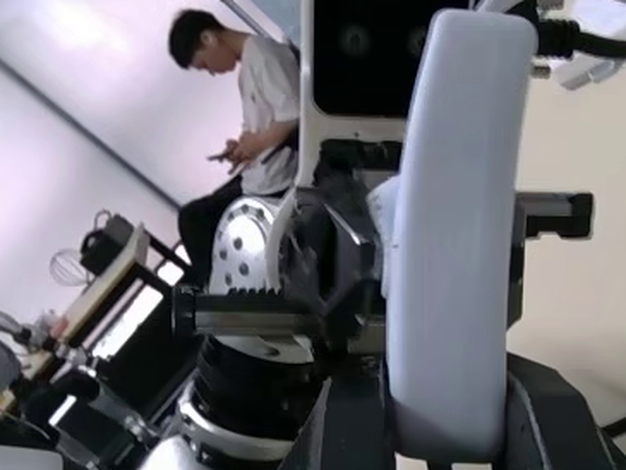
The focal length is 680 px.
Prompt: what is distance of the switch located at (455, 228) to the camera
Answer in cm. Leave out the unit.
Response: 8.0

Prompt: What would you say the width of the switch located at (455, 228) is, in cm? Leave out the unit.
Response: 1.4

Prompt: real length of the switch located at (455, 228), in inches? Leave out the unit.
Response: 2.2

